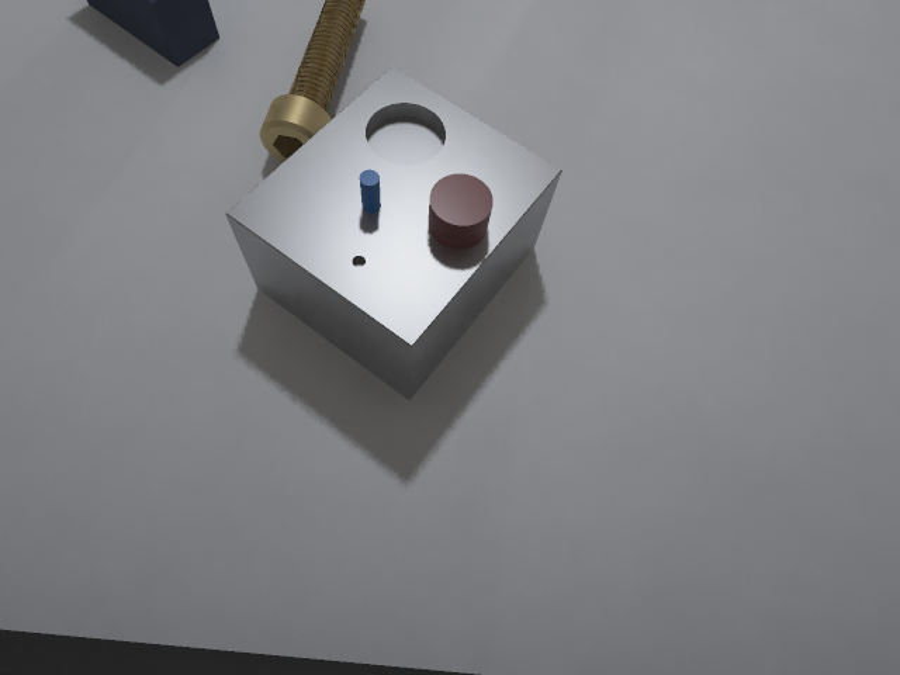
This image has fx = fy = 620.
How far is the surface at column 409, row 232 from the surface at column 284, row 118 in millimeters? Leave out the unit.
99
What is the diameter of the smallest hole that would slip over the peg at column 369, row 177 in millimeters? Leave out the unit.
7
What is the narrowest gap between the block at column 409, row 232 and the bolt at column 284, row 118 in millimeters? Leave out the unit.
19
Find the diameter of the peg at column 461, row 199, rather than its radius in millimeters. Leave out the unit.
22
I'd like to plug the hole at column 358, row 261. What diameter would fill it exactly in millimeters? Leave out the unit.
5
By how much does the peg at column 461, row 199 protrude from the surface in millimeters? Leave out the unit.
15
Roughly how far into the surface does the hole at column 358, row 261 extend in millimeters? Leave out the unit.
4
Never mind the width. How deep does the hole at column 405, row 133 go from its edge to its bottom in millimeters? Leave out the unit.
8
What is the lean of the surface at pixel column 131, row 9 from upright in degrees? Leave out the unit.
0
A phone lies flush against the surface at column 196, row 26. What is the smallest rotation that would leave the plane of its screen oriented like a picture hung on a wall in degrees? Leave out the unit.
0
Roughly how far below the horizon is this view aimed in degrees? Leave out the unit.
65
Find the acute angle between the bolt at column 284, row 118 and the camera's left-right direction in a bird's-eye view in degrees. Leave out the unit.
80
